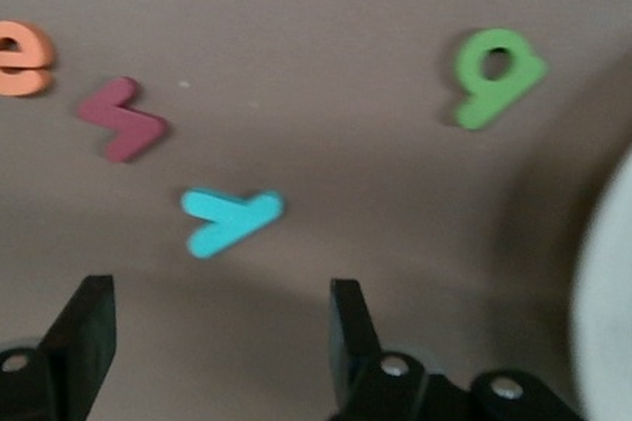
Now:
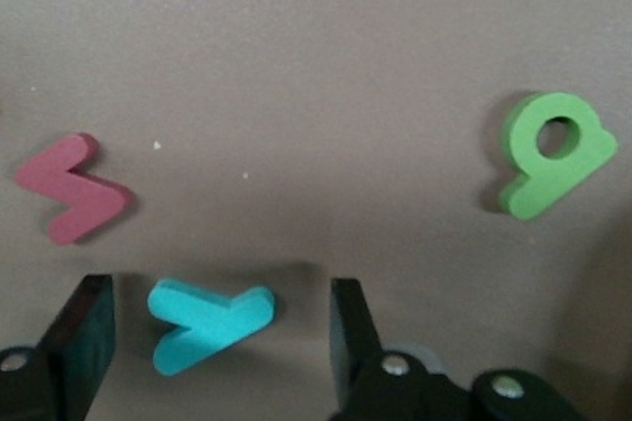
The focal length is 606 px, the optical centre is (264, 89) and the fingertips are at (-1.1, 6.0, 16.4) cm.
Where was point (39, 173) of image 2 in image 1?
[94, 109]
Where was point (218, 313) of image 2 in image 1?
[238, 210]
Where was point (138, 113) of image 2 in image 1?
[168, 59]
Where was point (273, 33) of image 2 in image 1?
out of view
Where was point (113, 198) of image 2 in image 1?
[152, 126]
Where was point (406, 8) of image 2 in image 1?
out of view
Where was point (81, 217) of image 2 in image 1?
[128, 141]
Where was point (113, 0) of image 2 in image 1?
out of view
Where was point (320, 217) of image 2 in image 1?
[314, 135]
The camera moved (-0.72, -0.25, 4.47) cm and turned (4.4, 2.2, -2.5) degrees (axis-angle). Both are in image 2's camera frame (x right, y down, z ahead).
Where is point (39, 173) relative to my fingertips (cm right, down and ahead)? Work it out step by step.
In image 1: (94, 109)
Lens distortion: small
Without the rotation = (94, 109) rotated by (-4.4, -2.2, 2.5) degrees = (66, 148)
Parallax in x = 66 - 39 = 27 px
Pixels from centre = 66 - 264 = -198 px
Depth = (focal length * move right - pixels from centre * move ahead) / parallax = (606 * (-0.72) - (-198) * 4.47) / 27 = (-436.32 - (-885.06)) / 27 = 448.74 / 27 = 16.6 cm
Right of the camera = (x - centre x) * depth / focal length = (39 - 264) * 16.6 / 606 = -6.2 cm
Down from the camera = (y - centre y) * depth / focal length = (173 - 89) * 16.6 / 606 = 2.3 cm
Offset = (right, down, depth) - fingertips = (-6.2, 2.3, 16.6) - (-1.1, 6.0, 16.4) = (-5.1, -3.7, 0.2) cm
Would the fingertips close on that exact spot? no
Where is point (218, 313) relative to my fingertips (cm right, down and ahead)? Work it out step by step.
In image 1: (238, 210)
Lens distortion: small
Without the rotation = (238, 210) rotated by (-4.4, -2.2, 2.5) degrees = (208, 258)
Parallax in y = 258 - 313 = -55 px
Pixels from centre = 258 - 89 = 169 px
Depth = (focal length * move down - pixels from centre * move ahead) / parallax = (606 * (-0.25) - 169 * 4.47) / (-55) = (-151.5 - 755.43) / (-55) = -906.93 / (-55) = 16.5 cm
Right of the camera = (x - centre x) * depth / focal length = (218 - 264) * 16.5 / 606 = -1.3 cm
Down from the camera = (y - centre y) * depth / focal length = (313 - 89) * 16.5 / 606 = 6.1 cm
Offset = (right, down, depth) - fingertips = (-1.3, 6.1, 16.5) - (-1.1, 6.0, 16.4) = (-0.2, 0.1, 0.1) cm
Would the fingertips close on that exact spot? yes
